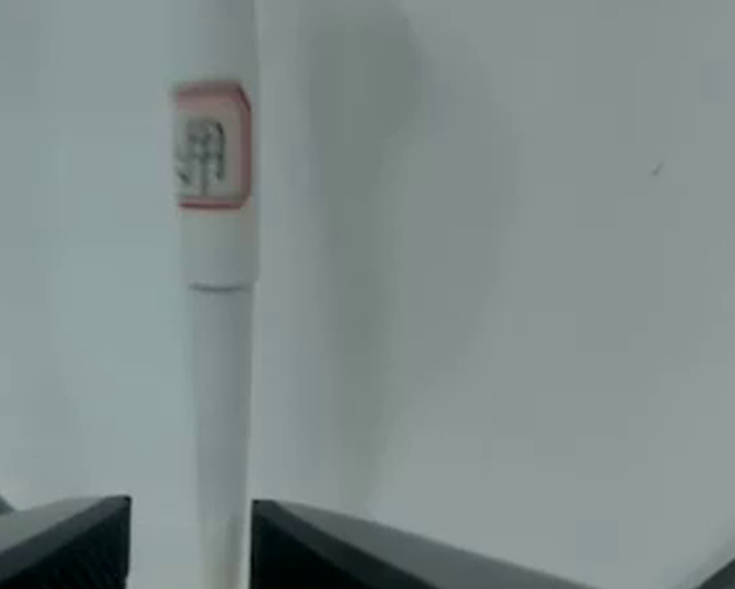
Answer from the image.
Is the spot at x=19, y=184 nearer than 0.3 meters to the camera or not?
yes
What's the distance from my viewpoint to the spot at x=357, y=284?
0.144 meters
How far into the scene is the spot at x=9, y=113, counting from the camera?
0.132 meters
I want to know how far the spot at x=19, y=184 is from the spot at x=9, y=113.
0.039 meters
